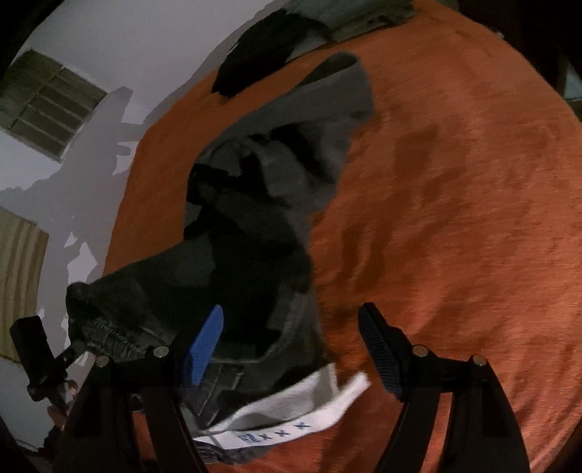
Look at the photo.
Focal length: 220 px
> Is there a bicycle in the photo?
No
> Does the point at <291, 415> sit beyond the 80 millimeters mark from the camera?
yes
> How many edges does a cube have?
12
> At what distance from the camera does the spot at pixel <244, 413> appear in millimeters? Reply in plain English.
It's about 131 millimeters away.
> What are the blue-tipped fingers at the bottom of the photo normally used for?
Gripping objects
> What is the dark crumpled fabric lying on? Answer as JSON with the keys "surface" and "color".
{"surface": "cloth", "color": "orange"}
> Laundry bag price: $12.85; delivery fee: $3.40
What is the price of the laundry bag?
$12.85
